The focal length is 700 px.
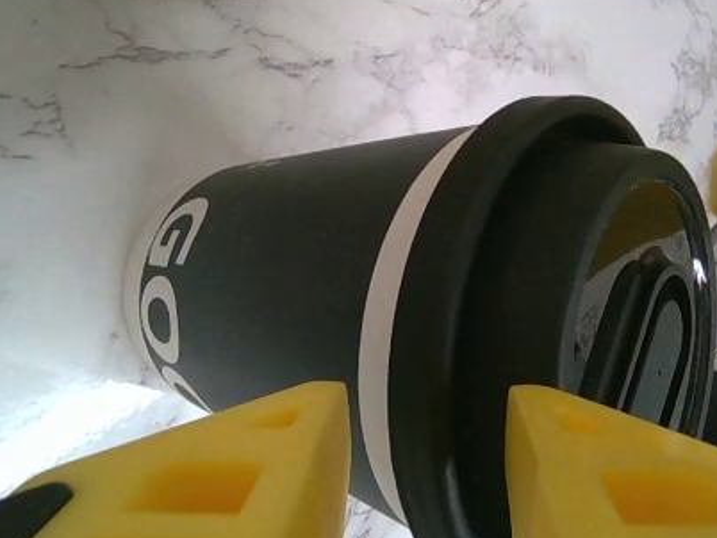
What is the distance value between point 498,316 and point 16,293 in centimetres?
11.5

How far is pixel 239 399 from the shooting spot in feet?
0.457

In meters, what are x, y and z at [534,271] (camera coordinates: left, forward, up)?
(-0.024, 0.095, 0.000)

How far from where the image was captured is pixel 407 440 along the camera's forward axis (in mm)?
96

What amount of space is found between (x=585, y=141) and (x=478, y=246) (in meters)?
0.034

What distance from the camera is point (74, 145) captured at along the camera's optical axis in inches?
6.56

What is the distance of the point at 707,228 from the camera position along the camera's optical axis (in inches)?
5.12

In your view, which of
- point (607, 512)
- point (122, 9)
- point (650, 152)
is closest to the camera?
point (607, 512)

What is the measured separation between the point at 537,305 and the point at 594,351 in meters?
0.018

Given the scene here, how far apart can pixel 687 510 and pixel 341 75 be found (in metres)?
0.183

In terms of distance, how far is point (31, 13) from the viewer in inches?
6.15

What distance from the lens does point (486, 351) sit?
9.5cm

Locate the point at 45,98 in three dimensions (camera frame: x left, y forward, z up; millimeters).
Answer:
(70, 161, 39)

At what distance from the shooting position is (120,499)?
6.6 cm

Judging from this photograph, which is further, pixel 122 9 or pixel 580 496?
pixel 122 9

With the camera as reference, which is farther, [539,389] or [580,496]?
[539,389]

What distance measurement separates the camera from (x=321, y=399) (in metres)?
0.086

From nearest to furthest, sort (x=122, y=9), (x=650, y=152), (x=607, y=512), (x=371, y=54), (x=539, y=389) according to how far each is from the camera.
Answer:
(x=607, y=512) → (x=539, y=389) → (x=650, y=152) → (x=122, y=9) → (x=371, y=54)

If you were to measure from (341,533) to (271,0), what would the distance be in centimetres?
15.8

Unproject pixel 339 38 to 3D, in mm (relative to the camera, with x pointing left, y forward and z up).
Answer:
(6, 222, 75)

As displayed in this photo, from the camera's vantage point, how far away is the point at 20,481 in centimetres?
16.7

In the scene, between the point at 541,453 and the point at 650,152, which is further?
the point at 650,152
